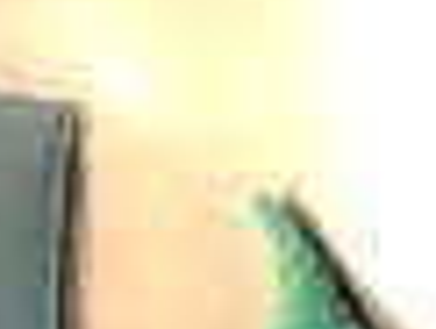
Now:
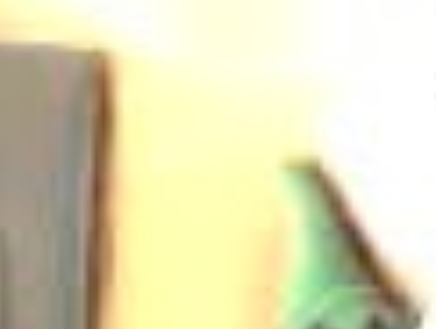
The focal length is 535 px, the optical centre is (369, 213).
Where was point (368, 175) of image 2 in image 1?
[351, 211]
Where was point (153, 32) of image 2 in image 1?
[133, 84]
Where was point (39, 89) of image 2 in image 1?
[5, 138]
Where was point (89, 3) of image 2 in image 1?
[72, 59]
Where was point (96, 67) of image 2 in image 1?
[67, 117]
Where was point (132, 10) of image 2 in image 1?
[116, 64]
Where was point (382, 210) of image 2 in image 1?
[368, 249]
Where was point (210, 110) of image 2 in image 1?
[184, 155]
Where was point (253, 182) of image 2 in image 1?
[234, 232]
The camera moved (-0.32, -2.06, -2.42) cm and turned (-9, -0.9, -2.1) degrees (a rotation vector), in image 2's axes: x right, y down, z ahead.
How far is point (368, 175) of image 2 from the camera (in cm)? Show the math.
Same point in image 1: (351, 211)
Lens distortion: small
Corrected for the turn = (351, 211) rotated by (9, 0.9, 2.1) degrees = (361, 126)
Disparity in y = 126 - 175 = -49 px
Pixels from centre = 126 - 213 = -87 px
Depth = (focal length * move down - pixels from centre * move ahead) / disparity = (535 * (-2.06) - (-87) * (-2.42)) / (-49) = (-1102.1 - 210.54) / (-49) = -1312.64 / (-49) = 26.8 cm
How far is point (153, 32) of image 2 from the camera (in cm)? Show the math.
Same point in image 1: (133, 84)
Lens distortion: too large to triangulate
Depth by eye: about 32.3 cm
